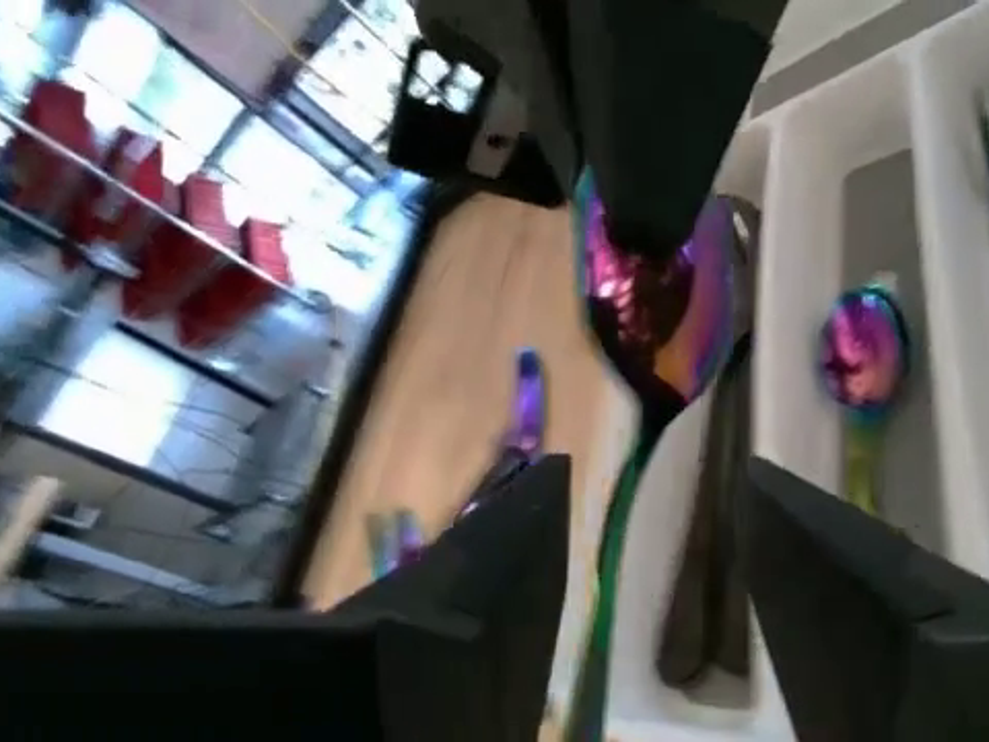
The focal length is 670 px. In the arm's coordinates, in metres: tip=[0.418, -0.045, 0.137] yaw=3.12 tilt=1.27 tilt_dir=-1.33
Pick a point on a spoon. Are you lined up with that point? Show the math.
Spoon: at (652, 310)
Going straight down, the gripper lands at: (938, 719)
Offset right in the image ≈ 0.019 m, ignoring height (the point only appears left of the landing spot because of the viewpoint)
Offset up in the image ≈ 0.009 m
Image right, in the arm's axes = (cos(yaw), sin(yaw)) = (cos(3.12), sin(3.12)) = (-1.000, 0.022)
Image up, in the arm's axes = (-sin(yaw), cos(yaw)) = (-0.022, -1.000)
Move = offset right × image right + offset up × image up = 0.019 × (-1.000, 0.022) + 0.009 × (-0.022, -1.000) = (-0.019, -0.009) m
Target = tip + move = (0.418, -0.045) + (-0.019, -0.009) = (0.399, -0.054) m
Distance to move = √((-0.019)² + (-0.009)²) = 0.021 m
Lined up (within 0.02 m)? 0.021 ≥ 0.02, so no
